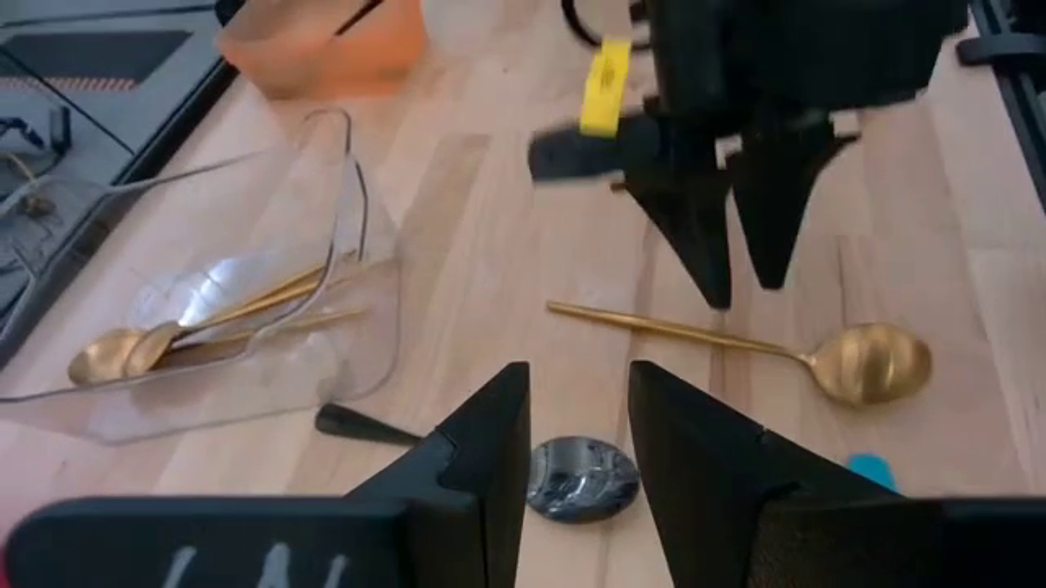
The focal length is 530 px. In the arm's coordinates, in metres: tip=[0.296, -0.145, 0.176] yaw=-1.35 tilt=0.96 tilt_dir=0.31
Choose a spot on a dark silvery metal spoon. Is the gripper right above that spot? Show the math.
Dark silvery metal spoon: at (582, 487)
Spot straight below the gripper: (600, 549)
Error right in the picture ≈ -0.007 m
Error up in the picture ≈ 0.025 m
Picture right, in the arm's axes = (cos(yaw), sin(yaw)) = (cos(-1.35), sin(-1.35)) = (0.219, -0.976)
Picture up, in the arm's axes = (-sin(yaw), cos(yaw)) = (0.976, 0.219)
Move = error right × picture right + error up × picture up = -0.007 × (0.219, -0.976) + 0.025 × (0.976, 0.219) = (0.023, 0.012) m
Target = tip + move = (0.296, -0.145) + (0.023, 0.012) = (0.319, -0.133) m
Length of the move = √(0.023² + 0.012²) = 0.026 m
Lined up (within 0.02 m)? 0.026 ≥ 0.02, so no
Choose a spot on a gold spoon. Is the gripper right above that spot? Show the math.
Gold spoon: at (870, 366)
Spot straight below the gripper: (600, 549)
Error right in the picture ≈ 0.141 m
Error up in the picture ≈ 0.075 m
Picture right, in the arm's axes = (cos(yaw), sin(yaw)) = (cos(-1.35), sin(-1.35)) = (0.219, -0.976)
Picture up, in the arm's axes = (-sin(yaw), cos(yaw)) = (0.976, 0.219)
Move = error right × picture right + error up × picture up = 0.141 × (0.219, -0.976) + 0.075 × (0.976, 0.219) = (0.104, -0.121) m
Target = tip + move = (0.296, -0.145) + (0.104, -0.121) = (0.400, -0.266) m
Length of the move = √(0.104² + (-0.121)²) = 0.160 m
Lined up (within 0.02 m)? 0.160 ≥ 0.02, so no
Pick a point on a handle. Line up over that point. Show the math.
Handle: at (641, 324)
Spot straight below the gripper: (600, 549)
Error right in the picture ≈ 0.035 m
Error up in the picture ≈ 0.124 m
Picture right, in the arm's axes = (cos(yaw), sin(yaw)) = (cos(-1.35), sin(-1.35)) = (0.219, -0.976)
Picture up, in the arm's axes = (-sin(yaw), cos(yaw)) = (0.976, 0.219)
Move = error right × picture right + error up × picture up = 0.035 × (0.219, -0.976) + 0.124 × (0.976, 0.219) = (0.129, -0.007) m
Target = tip + move = (0.296, -0.145) + (0.129, -0.007) = (0.425, -0.152) m
Length of the move = √(0.129² + (-0.007)²) = 0.129 m
Lined up already (within 0.02 m)? 0.129 ≥ 0.02, so no
